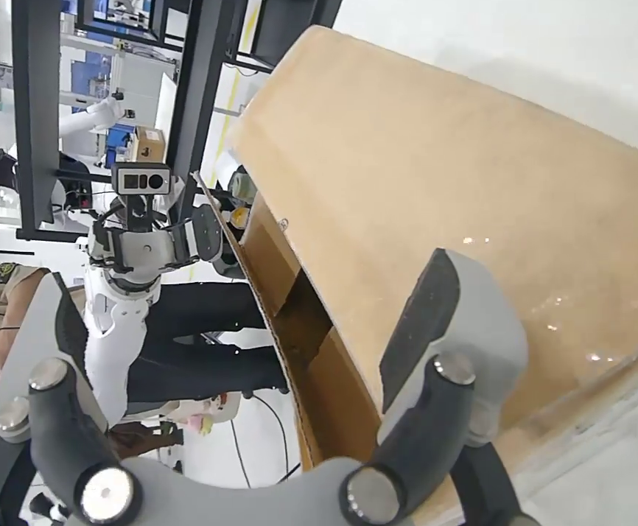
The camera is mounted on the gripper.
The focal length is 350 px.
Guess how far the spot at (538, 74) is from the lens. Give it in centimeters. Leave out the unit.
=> 29.2
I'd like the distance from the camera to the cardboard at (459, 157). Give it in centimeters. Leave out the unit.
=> 16.3
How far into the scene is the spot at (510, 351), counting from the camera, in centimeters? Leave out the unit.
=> 8.3
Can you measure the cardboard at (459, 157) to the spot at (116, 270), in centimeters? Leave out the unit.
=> 34.2
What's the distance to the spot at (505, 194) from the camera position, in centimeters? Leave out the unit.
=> 14.8
